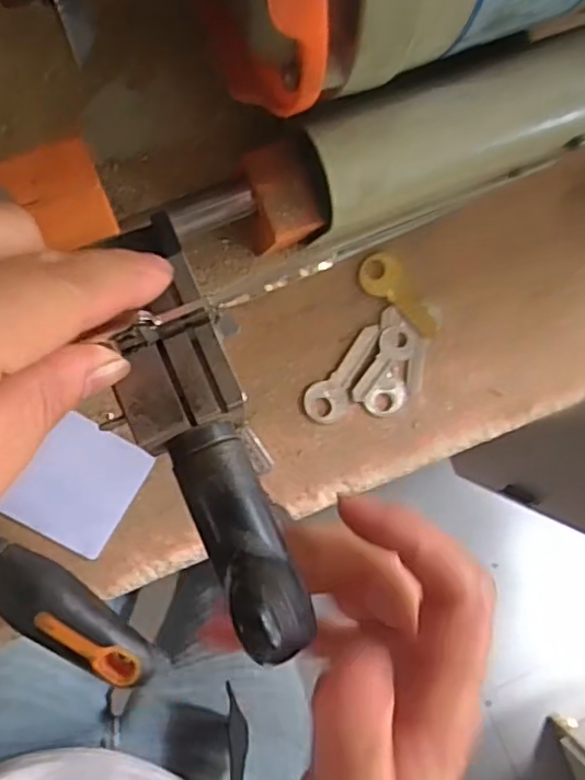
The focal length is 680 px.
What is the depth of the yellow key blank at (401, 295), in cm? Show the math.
Opposite edges: (359, 266), (438, 326)
Actual size ≈ 4.6 cm
Apparent size = √((438 - 359)² + (326 - 266)²) = 99 px
Distance from the camera = focal length × actual size / apparent size = 680 × 4.6 / 99 = 31.6 cm
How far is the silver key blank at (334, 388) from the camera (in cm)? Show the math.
Opposite edges: (379, 330), (303, 412)
Actual size ≈ 5.2 cm
Apparent size = √((379 - 303)² + (412 - 330)²) = 112 px
Distance from the camera = focal length × actual size / apparent size = 680 × 5.2 / 112 = 31.6 cm
